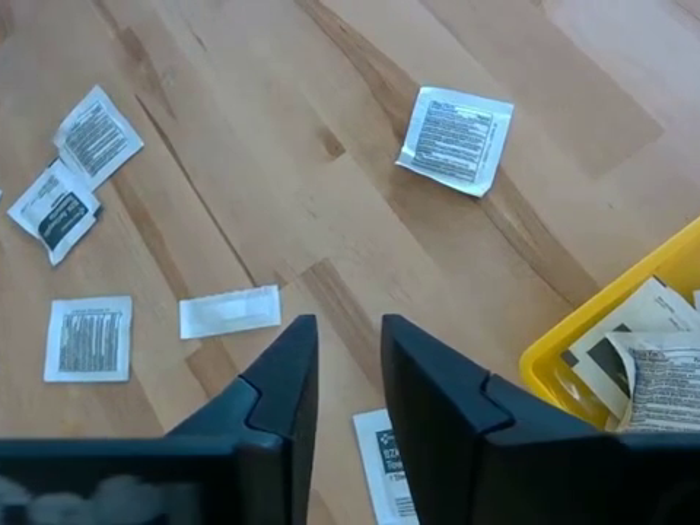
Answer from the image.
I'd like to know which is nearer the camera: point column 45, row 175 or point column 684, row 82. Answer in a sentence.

Looking at point column 45, row 175 and point column 684, row 82, the camera sits closer to point column 684, row 82.

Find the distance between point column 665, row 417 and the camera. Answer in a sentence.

The estimated depth of point column 665, row 417 from the camera is 20.6 cm.

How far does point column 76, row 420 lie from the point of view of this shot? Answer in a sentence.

Point column 76, row 420 has a depth from the camera of 26.8 cm.

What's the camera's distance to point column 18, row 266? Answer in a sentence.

The camera sees point column 18, row 266 at a depth of 29.4 cm.

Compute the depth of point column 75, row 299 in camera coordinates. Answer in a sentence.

Along the camera's viewing axis, point column 75, row 299 is 28.3 cm out.

